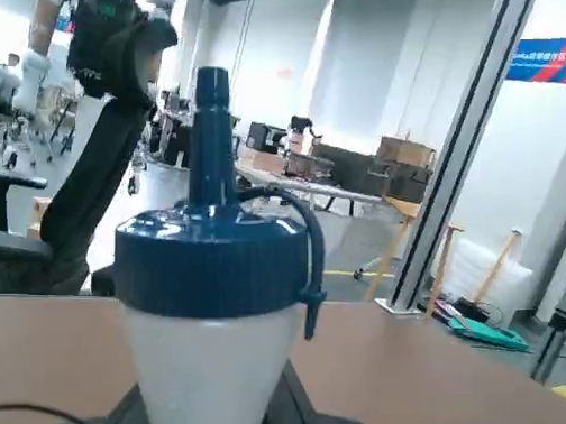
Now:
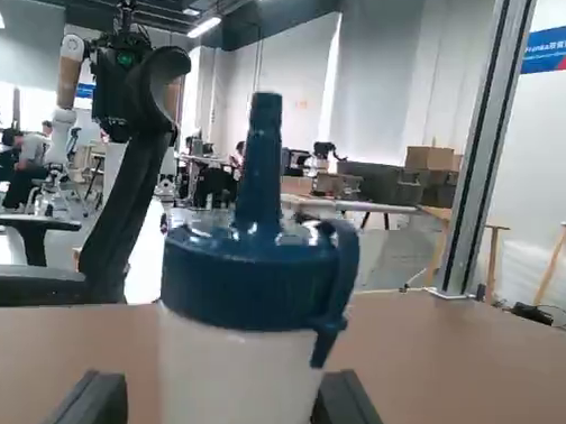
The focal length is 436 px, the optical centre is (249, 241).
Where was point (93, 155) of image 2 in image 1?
[63, 96]
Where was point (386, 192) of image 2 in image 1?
[355, 179]
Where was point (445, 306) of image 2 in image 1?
[391, 321]
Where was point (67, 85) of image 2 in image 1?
[44, 28]
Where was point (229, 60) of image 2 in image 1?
[217, 14]
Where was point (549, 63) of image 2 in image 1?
[526, 73]
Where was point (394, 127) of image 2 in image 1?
[373, 112]
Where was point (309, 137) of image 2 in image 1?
[288, 107]
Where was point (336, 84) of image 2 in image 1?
[322, 59]
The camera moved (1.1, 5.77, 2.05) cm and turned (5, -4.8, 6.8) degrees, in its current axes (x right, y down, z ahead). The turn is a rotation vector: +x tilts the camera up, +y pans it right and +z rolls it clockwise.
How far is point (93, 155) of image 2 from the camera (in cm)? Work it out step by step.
Same point in image 1: (63, 96)
Lens distortion: small
Corrected for the turn = (63, 96) rotated by (-5, 4.8, -6.8) degrees = (96, 160)
Parallax in y = 160 - 155 = 5 px, too small to triangulate
Depth: about 471.1 cm
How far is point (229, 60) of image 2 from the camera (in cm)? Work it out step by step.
Same point in image 1: (217, 14)
Lens distortion: small
Corrected for the turn = (217, 14) rotated by (-5, 4.8, -6.8) degrees = (231, 64)
Parallax in y = 64 - 60 = 4 px, too small to triangulate
Depth: about 629.9 cm
